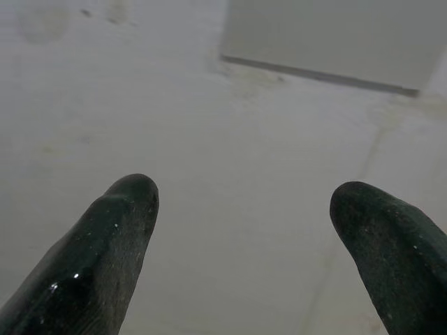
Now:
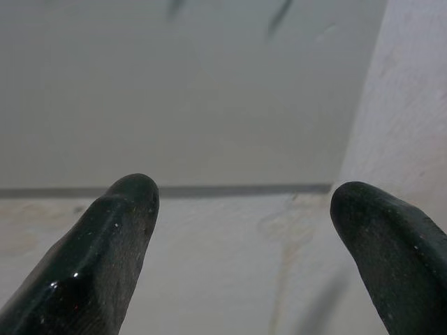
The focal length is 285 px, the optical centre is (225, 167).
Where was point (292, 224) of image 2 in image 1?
[386, 114]
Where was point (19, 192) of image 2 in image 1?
[258, 66]
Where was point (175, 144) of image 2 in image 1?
[336, 51]
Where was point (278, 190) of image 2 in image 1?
[383, 89]
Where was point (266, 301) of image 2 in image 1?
[358, 166]
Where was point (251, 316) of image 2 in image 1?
[346, 174]
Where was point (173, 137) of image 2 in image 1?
[336, 47]
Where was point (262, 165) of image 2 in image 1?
[378, 71]
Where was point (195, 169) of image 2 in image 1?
[341, 67]
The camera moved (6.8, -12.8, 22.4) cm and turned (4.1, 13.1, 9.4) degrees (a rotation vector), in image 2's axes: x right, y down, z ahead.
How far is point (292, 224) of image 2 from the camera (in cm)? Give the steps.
Match in image 1: (386, 114)
Lens distortion: small
Corrected for the turn = (386, 114) rotated by (-4.1, -13.1, -9.4) degrees = (300, 121)
Shift in y = 121 - 224 = -103 px
Pixels from centre = 121 - 167 = -46 px
Depth = (focal length * move down - pixels from centre * move ahead) / shift = (285 * (-12.8) - (-46) * 22.4) / (-103) = (-3648 - (-1030.4)) / (-103) = -2617.6 / (-103) = 25.4 cm
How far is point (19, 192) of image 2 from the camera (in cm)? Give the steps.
Match in image 1: (258, 66)
Lens distortion: small
Corrected for the turn = (258, 66) rotated by (-4.1, -13.1, -9.4) degrees = (178, 89)
Shift in x = 178 - 19 = 159 px
Pixels from centre = 178 - 225 = -47 px
Depth = (focal length * move right - pixels from centre * move ahead) / shift = (285 * 6.8 - (-47) * 22.4) / 159 = (1938 - (-1052.8)) / 159 = 2990.8 / 159 = 18.8 cm
